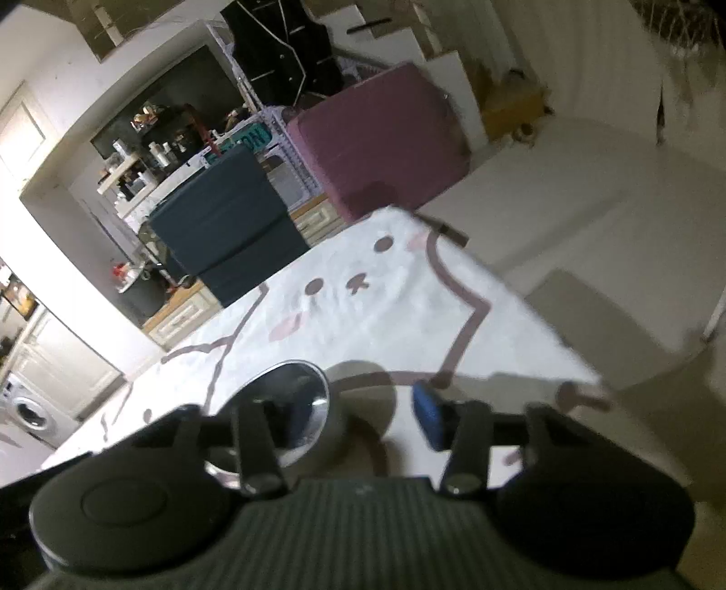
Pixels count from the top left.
farther object (pixel column 624, row 375 | pixel column 115, row 238) ... pixel column 115, row 238
far object pixel column 648, row 236 vs pixel column 230, row 154 ... pixel column 648, row 236
pixel column 360, row 35 depth estimate ... 133.1cm
